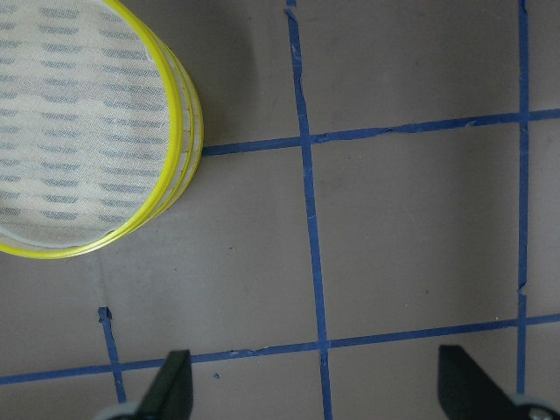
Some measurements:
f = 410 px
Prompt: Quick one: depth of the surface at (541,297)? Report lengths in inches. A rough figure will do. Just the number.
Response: 19

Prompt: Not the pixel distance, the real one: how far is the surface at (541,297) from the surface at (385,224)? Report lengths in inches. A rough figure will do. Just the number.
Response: 8

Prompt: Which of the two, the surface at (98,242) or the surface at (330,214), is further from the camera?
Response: surface at (330,214)

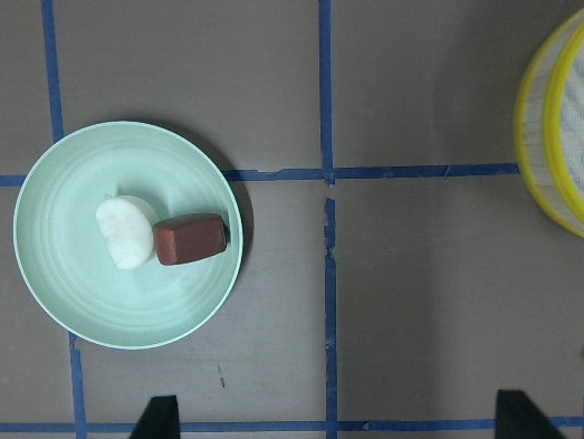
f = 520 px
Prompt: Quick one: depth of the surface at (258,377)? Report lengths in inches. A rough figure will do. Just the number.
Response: 19

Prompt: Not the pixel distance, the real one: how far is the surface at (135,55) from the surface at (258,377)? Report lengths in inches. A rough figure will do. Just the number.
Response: 12

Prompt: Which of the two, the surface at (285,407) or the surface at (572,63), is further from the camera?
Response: surface at (285,407)

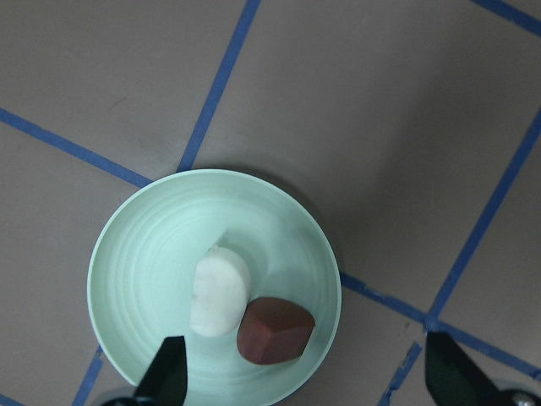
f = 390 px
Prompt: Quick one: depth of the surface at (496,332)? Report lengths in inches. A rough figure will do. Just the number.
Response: 13

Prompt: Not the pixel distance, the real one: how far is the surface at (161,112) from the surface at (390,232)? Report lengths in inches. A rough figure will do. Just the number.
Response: 8

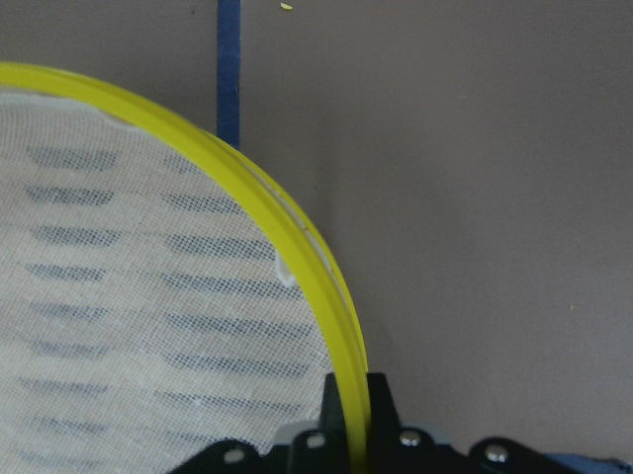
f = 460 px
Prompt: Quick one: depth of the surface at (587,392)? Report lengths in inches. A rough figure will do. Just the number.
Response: 9

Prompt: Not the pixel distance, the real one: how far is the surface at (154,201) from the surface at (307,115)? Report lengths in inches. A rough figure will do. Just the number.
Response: 3

